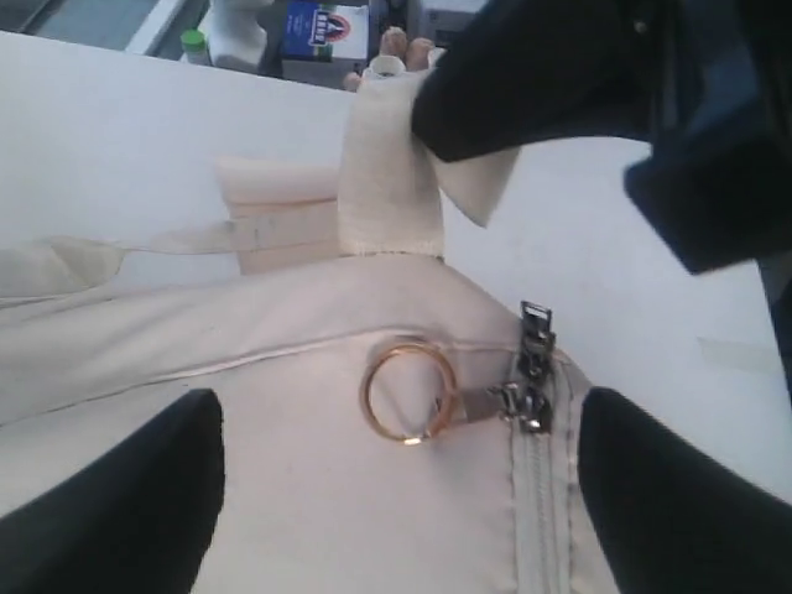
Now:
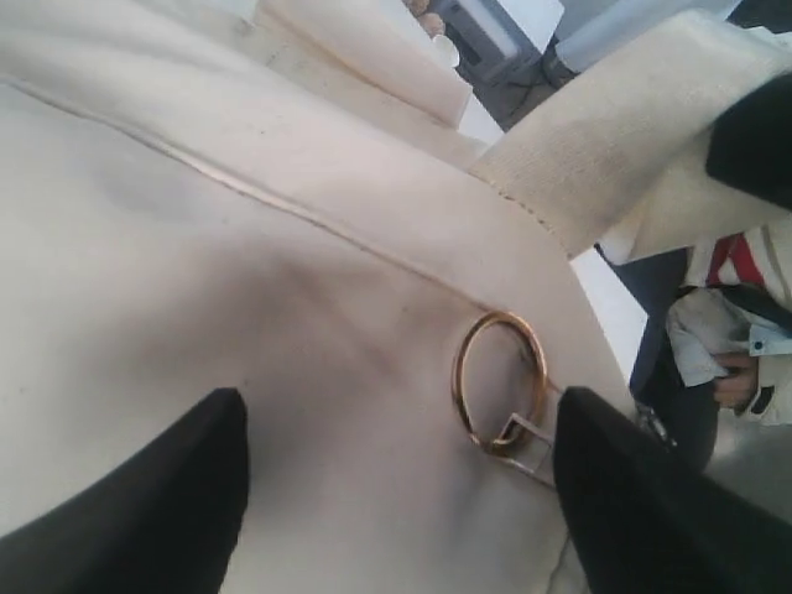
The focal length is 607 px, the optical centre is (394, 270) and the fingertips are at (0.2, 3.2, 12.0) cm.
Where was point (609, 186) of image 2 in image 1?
[409, 210]
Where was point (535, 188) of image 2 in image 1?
[378, 239]
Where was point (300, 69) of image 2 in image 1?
[272, 225]
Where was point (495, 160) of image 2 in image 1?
[345, 240]
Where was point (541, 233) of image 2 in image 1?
[407, 259]
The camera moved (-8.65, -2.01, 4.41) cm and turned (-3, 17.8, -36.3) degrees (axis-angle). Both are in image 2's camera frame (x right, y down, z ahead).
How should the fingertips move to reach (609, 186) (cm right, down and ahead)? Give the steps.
Match in image 1: (409, 210)
Lens distortion: small
With the camera's turn undone = (409, 210) rotated by (3, -17.8, 36.3) degrees = (273, 139)
Parallax in x = 273 - 609 = -336 px
Pixels from centre = 273 - 394 = -121 px
Depth = (focal length · move right - pixels from centre · move ahead) / parallax = (607 · (-8.65) - (-121) · 4.41) / (-336) = (-5250.55 - (-533.61)) / (-336) = -4716.94 / (-336) = 14.0 cm
Right of the camera = (x - centre x) · depth / focal length = (609 - 394) · 14.0 / 607 = 5.0 cm
Down from the camera = (y - centre y) · depth / focal length = (186 - 270) · 14.0 / 607 = -1.9 cm
From the fingertips = (right, down, depth) - fingertips = (5.0, -1.9, 14.0) - (0.2, 3.2, 12.0) = (4.8, -5.1, 2.0) cm
Between the fingers? no
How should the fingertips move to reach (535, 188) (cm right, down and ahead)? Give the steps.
Match in image 1: (378, 239)
Lens distortion: small
With the camera's turn undone = (378, 239) rotated by (3, -17.8, 36.3) degrees = (228, 143)
Parallax in x = 228 - 535 = -307 px
Pixels from centre = 228 - 394 = -166 px
Depth = (focal length · move right - pixels from centre · move ahead) / parallax = (607 · (-8.65) - (-166) · 4.41) / (-307) = (-5250.55 - (-732.06)) / (-307) = -4518.49 / (-307) = 14.7 cm
Right of the camera = (x - centre x) · depth / focal length = (535 - 394) · 14.7 / 607 = 3.4 cm
Down from the camera = (y - centre y) · depth / focal length = (188 - 270) · 14.7 / 607 = -2.0 cm
From the fingertips = (right, down, depth) - fingertips = (3.4, -2.0, 14.7) - (0.2, 3.2, 12.0) = (3.2, -5.2, 2.7) cm
Between the fingers? no
